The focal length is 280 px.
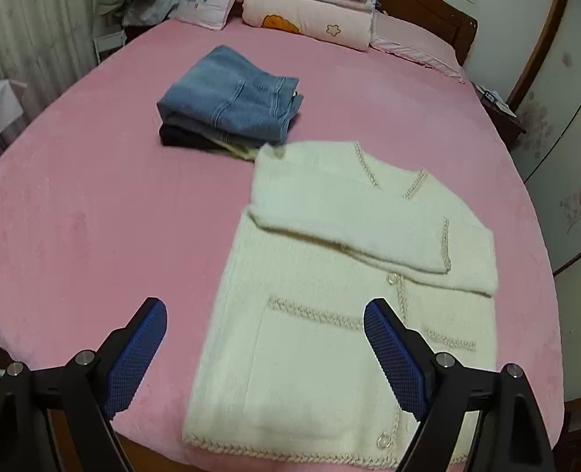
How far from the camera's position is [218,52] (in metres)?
0.586

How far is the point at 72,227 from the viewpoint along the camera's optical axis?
1.256ft

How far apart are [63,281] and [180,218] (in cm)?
23.4

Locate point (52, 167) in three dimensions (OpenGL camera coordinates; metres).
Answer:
(-0.540, 0.156, -0.443)

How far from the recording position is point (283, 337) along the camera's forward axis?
351mm

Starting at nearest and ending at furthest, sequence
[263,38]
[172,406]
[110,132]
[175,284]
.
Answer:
[172,406] → [175,284] → [110,132] → [263,38]

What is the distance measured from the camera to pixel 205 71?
53.4 centimetres

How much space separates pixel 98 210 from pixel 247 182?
0.288 meters

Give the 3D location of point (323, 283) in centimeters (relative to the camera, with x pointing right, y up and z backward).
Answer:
(4.9, -7.1, -41.0)

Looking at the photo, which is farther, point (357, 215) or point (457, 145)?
point (457, 145)

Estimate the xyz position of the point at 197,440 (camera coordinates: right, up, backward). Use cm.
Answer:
(-10.6, -25.3, -25.5)

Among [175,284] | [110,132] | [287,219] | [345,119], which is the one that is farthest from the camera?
[345,119]

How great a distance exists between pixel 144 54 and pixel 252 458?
3.987ft

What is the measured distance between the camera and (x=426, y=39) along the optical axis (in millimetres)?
1176

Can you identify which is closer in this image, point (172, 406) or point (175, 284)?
point (172, 406)

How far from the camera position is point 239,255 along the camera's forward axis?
0.406 metres

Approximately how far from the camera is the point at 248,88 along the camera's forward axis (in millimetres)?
559

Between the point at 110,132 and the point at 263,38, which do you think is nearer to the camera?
the point at 110,132

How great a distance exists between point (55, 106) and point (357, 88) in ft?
3.301

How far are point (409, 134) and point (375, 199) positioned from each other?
34.9 cm

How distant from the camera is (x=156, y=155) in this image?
50.7cm

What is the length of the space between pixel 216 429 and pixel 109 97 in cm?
84.7

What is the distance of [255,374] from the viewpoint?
0.318m
